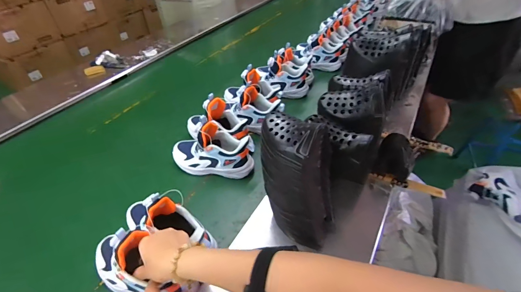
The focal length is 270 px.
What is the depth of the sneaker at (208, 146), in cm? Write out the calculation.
Edge pixels: (173, 147), (253, 147)
Actual size across the view ≈ 19.5 cm
Apparent size = 253 - 173 = 80 px
Distance from the camera = focal length · actual size / apparent size = 270 · 19.5 / 80 = 65.8 cm
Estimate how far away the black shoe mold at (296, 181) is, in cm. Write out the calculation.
Edge pixels: (294, 116), (298, 243)
Actual size across the view ≈ 21.7 cm
Apparent size = √((298 - 294)² + (243 - 116)²) = 127 px
Distance from the camera = focal length · actual size / apparent size = 270 · 21.7 / 127 = 46.1 cm
